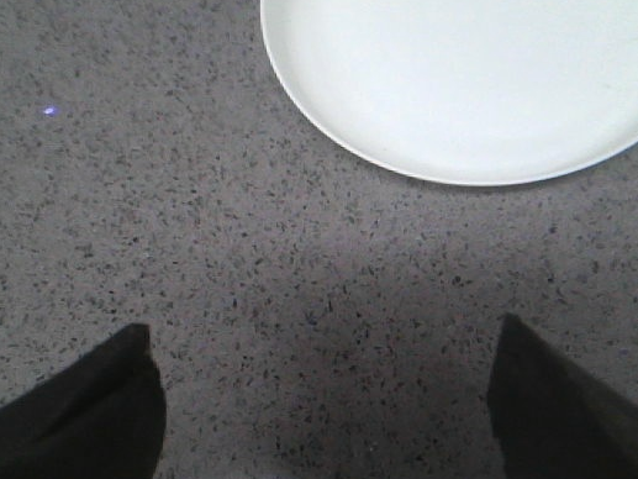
Along the camera's optical axis, how much farther is the point at (161,241) than the point at (544,426)?
The point at (161,241) is 0.158 m farther back.
Figure out whether the point at (30,45) or the point at (305,401) is nearer the camera.
the point at (305,401)
Please report the distance between the lens and the point at (516,458).
0.107 m from the camera.
Need depth of the point at (306,103) from the camera.
Maybe 0.247 m.
